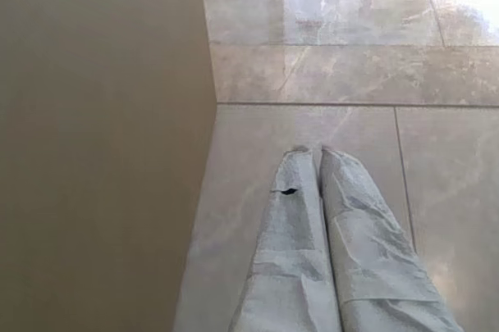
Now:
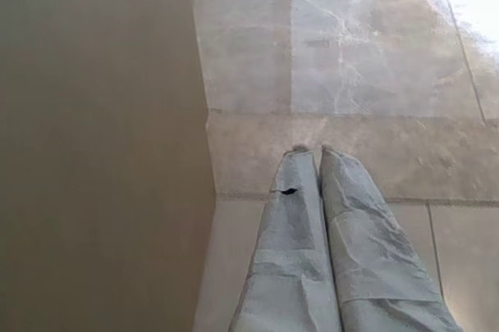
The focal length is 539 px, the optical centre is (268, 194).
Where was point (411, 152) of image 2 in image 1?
[382, 70]
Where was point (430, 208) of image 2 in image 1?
[395, 110]
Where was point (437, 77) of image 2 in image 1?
[406, 15]
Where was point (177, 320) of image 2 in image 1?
[189, 174]
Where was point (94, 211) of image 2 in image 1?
[137, 31]
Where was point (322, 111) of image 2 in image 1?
[306, 42]
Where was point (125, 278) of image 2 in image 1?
[154, 99]
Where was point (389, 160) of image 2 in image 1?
[363, 76]
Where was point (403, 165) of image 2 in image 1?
[374, 79]
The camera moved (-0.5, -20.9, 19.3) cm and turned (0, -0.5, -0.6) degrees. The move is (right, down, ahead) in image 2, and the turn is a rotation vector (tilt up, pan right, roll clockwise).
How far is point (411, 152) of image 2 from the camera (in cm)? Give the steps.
Same point in image 1: (382, 70)
Lens distortion: small
With the camera's turn undone = (382, 70) rotated by (0, 0.5, 0.6) degrees = (388, 71)
Disparity in y = 71 - 152 = -81 px
Pixels from centre = 71 - 194 = -123 px
Depth = (focal length * move down - pixels from centre * move ahead) / disparity = (539 * (-20.9) - (-123) * 19.3) / (-81) = (-11265.1 - (-2373.9)) / (-81) = -8891.2 / (-81) = 109.8 cm
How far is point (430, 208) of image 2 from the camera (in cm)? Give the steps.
Same point in image 1: (395, 110)
Lens distortion: small
With the camera's turn undone = (395, 110) rotated by (0, 0.5, 0.6) degrees = (401, 111)
Disparity in y = 111 - 208 = -97 px
Pixels from centre = 111 - 194 = -83 px
Depth = (focal length * move down - pixels from centre * move ahead) / disparity = (539 * (-20.9) - (-83) * 19.3) / (-97) = (-11265.1 - (-1601.9)) / (-97) = -9663.2 / (-97) = 99.6 cm
